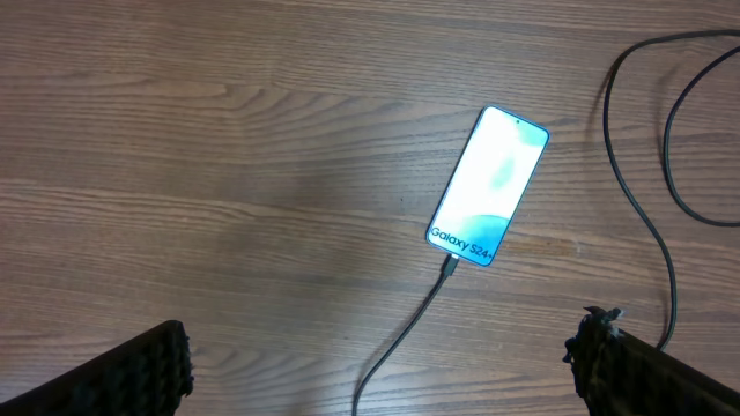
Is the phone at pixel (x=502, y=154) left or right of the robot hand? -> That's right.
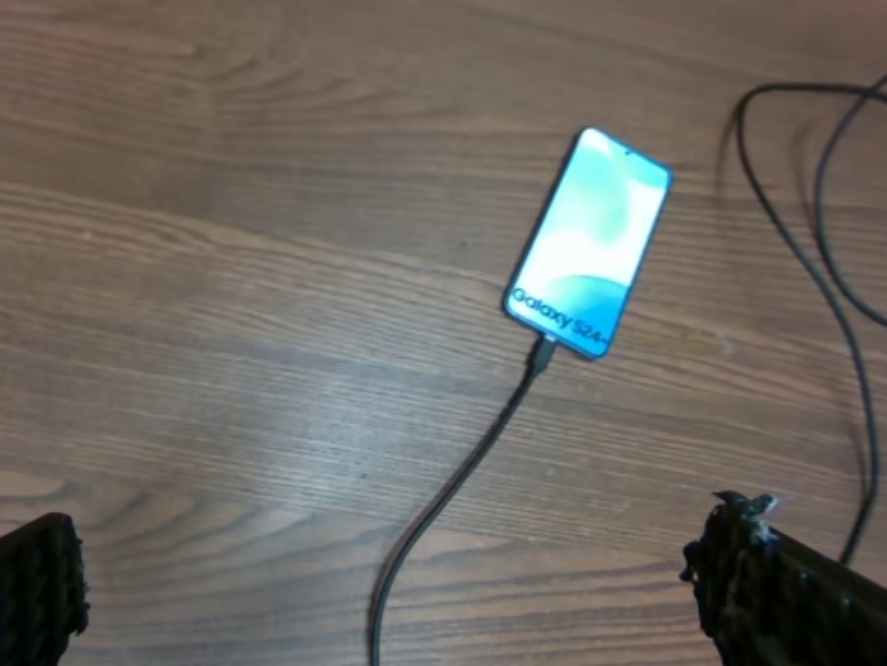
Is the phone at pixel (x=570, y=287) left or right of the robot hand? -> That's right.
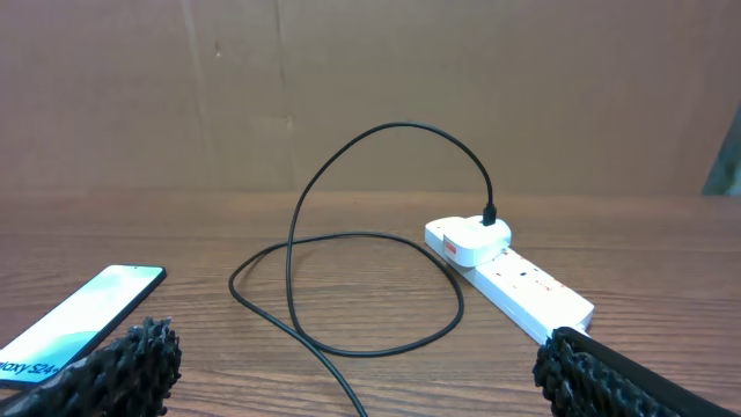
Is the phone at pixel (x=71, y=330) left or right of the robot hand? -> That's left.
